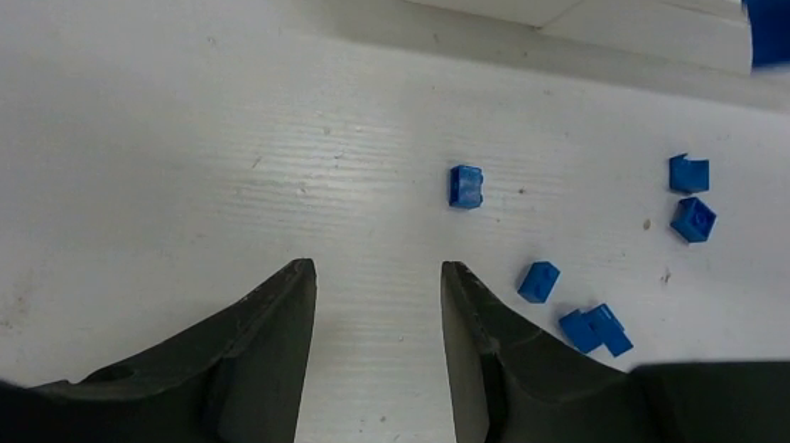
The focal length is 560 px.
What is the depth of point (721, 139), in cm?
28.9
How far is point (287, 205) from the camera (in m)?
0.196
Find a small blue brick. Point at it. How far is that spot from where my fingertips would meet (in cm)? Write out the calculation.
Where the fingertips would meet: at (384, 271), depth: about 14.9 cm
Small blue brick: at (540, 280), depth: about 22.3 cm
Forward = object depth - fingertip depth = 22.3 - 14.9 = 7.4 cm
Right of the fingertips: about 6.0 cm
Down from the fingertips: about 1.2 cm
Distance = sqrt(forward^2 + right^2 + down^2) = sqrt(7.4^2 + 6.0^2 + 1.2^2) = 9.6 cm
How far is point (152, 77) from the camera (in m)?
0.184
